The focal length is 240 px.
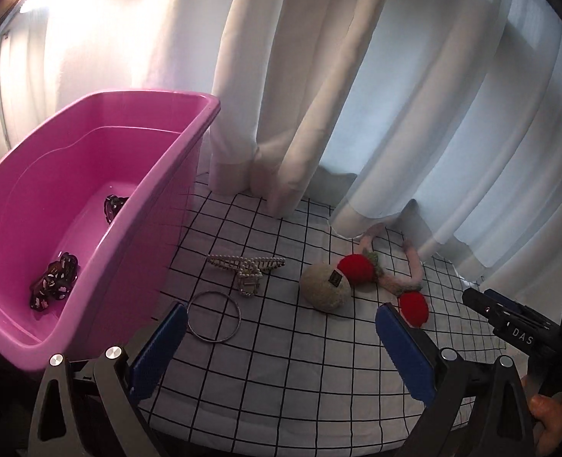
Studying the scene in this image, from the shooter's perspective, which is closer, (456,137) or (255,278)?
(255,278)

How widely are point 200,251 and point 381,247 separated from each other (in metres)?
0.342

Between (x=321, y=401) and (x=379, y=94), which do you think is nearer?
(x=321, y=401)

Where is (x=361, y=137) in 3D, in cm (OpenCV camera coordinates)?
(13.7, -15.7, 36.8)

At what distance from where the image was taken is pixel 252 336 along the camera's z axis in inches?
10.63

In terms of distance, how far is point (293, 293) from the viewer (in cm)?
32.7

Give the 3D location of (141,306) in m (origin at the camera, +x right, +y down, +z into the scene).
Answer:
(-0.140, 0.076, 0.197)

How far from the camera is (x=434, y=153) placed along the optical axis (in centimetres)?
28.3

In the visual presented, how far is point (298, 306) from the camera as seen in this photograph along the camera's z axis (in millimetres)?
314

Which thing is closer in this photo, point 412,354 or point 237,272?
point 412,354

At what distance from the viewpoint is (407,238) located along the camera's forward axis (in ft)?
1.570

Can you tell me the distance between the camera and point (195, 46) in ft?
0.803

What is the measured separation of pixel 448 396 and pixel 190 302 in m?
0.289

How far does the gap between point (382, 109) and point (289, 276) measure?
30.8 centimetres

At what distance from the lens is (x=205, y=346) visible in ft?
0.804

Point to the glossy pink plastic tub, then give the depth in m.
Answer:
(190, 142), 0.188 m

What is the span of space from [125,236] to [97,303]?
0.136ft

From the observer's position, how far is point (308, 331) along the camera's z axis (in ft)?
0.956
